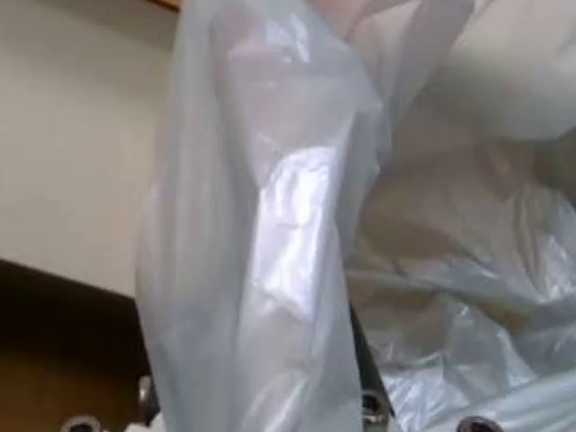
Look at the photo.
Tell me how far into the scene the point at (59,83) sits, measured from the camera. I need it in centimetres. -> roughly 28.3 cm
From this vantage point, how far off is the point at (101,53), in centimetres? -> roughly 28.4 cm
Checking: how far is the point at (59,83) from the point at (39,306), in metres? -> roughly 0.405 m
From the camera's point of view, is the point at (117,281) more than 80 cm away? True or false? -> false
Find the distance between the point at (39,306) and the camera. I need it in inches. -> roughly 24.2 in
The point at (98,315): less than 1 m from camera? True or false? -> true
